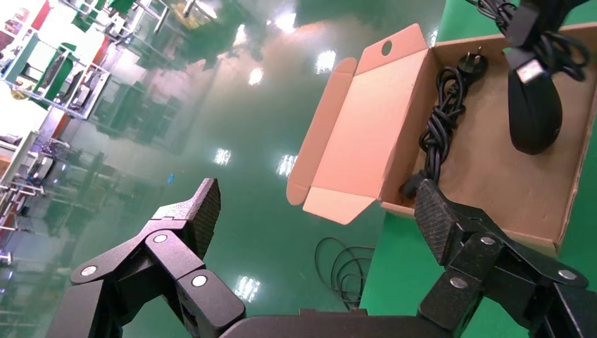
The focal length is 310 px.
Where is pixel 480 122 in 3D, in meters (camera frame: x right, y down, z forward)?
(0.229, -0.063, 0.385)

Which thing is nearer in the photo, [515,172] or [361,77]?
[515,172]

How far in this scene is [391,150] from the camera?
1.407ft

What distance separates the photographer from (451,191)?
379 mm

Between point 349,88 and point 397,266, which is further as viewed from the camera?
point 349,88

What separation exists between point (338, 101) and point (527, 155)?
0.990ft

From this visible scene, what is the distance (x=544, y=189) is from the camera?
0.32 meters

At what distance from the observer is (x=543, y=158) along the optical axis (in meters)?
0.33

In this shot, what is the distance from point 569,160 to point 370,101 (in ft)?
0.88

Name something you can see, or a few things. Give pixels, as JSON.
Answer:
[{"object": "thin black cable coil", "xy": [346, 267]}, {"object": "power cord", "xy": [440, 127]}]

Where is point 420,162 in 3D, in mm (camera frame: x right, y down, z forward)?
(166, -14, 418)

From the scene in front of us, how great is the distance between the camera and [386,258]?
405 millimetres

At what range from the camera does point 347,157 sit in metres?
0.49

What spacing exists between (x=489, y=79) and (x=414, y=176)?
0.521 ft

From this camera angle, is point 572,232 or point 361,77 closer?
point 572,232

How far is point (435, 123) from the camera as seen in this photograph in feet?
1.30

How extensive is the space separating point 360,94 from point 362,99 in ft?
0.05

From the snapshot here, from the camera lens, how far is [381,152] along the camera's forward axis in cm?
44.2
